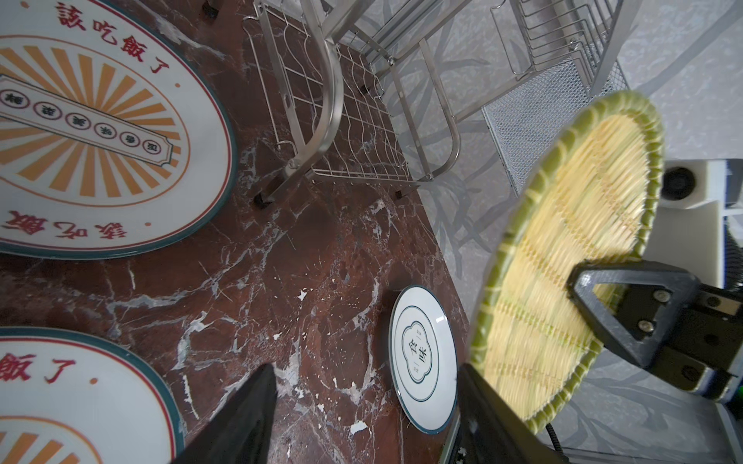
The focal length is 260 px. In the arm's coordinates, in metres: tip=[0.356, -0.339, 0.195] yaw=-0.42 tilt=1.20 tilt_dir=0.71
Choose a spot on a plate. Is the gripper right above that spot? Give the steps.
Plate: at (424, 366)
Going straight down, the gripper lands at: (188, 391)
Offset right in the picture: about 0.334 m
Offset up in the picture: about 0.036 m
Picture right, in the arm's axes = (cos(yaw), sin(yaw)) = (cos(-0.42), sin(-0.42)) = (0.913, -0.408)
Picture up, in the arm's axes = (-sin(yaw), cos(yaw)) = (0.408, 0.913)
Move = offset right * picture right + offset up * picture up = 0.334 * (0.913, -0.408) + 0.036 * (0.408, 0.913) = (0.320, -0.103) m
New position = tip + move = (0.356, -0.339) + (0.320, -0.103) = (0.676, -0.442) m
Length of the move = sqrt(0.320^2 + (-0.103)^2) = 0.336 m
Lined up (within 0.02 m)? 0.336 >= 0.02, so no
